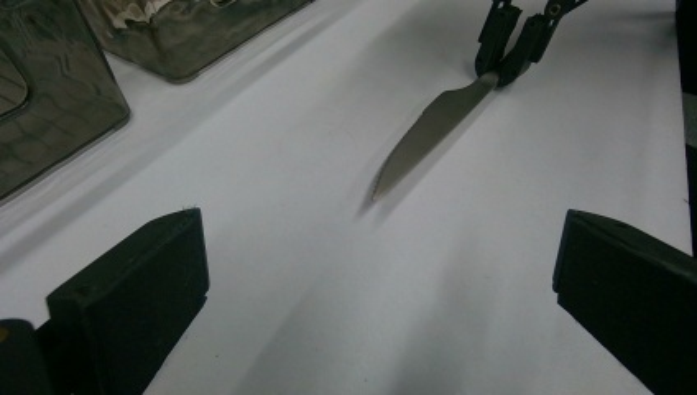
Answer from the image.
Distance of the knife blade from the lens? 20.7 cm
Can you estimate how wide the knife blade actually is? 1.8 cm
